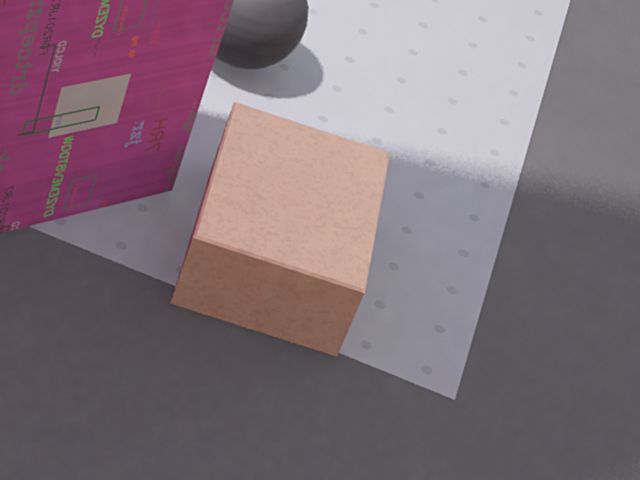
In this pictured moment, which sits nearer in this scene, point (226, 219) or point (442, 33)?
point (226, 219)

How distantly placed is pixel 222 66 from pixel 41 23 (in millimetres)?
153

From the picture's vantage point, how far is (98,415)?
20.58 inches

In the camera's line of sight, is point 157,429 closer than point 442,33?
Yes

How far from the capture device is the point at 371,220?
57.3cm

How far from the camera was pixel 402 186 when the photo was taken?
63.8cm

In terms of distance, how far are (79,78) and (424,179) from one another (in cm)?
15.2

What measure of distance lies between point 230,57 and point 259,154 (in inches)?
2.87

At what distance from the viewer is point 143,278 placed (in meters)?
0.57

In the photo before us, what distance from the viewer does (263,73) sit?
662mm

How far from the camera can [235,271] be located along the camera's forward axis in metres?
0.55

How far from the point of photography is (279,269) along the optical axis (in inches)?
21.58

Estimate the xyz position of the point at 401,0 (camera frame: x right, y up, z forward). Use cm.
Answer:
(3.1, 9.1, 72.3)

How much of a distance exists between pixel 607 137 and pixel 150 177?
19.2 centimetres

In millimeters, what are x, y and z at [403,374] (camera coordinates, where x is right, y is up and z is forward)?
(25, -40, 571)

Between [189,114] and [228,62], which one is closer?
[189,114]

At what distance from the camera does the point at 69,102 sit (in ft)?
1.77
